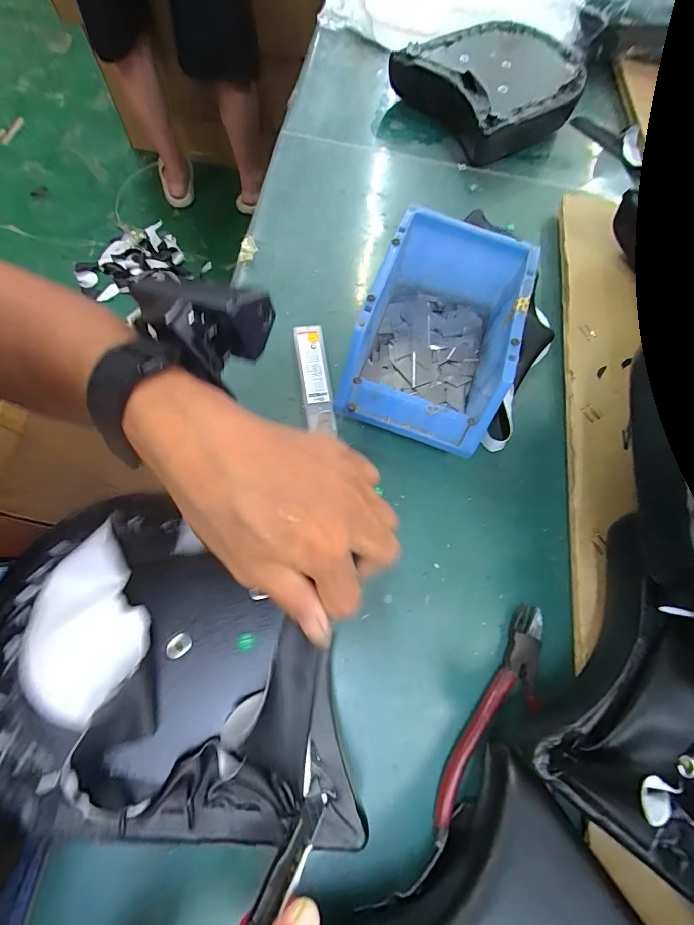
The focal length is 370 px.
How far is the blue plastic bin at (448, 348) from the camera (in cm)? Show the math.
Opposite edges: (478, 226), (407, 438)
True span ≈ 18.7 cm
Span in the image = √((478 − 407)² + (438 − 226)²) = 224 px
Depth = focal length × true span / span in the image = 370 × 18.7 / 224 = 30.9 cm
